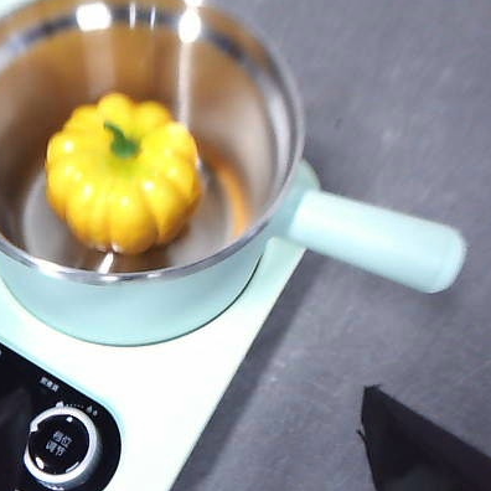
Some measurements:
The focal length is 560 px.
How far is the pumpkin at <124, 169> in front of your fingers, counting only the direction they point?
16.6 centimetres
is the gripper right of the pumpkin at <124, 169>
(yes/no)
yes
